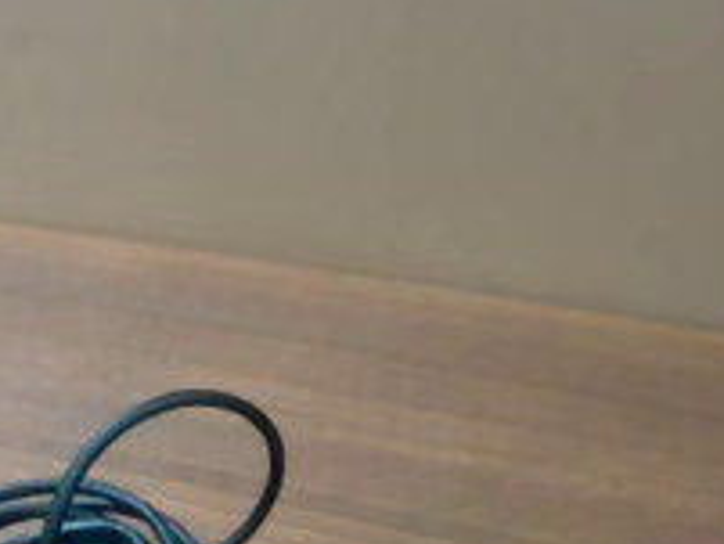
Along the camera's viewing axis, the surface at (405, 1) is 613 mm out.
By my estimate, the surface at (318, 419) is 520 mm from the camera.
The range from the camera to the surface at (624, 102) is 592 mm.
Straight-line distance, the surface at (624, 102) to the surface at (95, 77): 307 mm.
The camera sees the surface at (581, 275) at a depth of 632 mm.
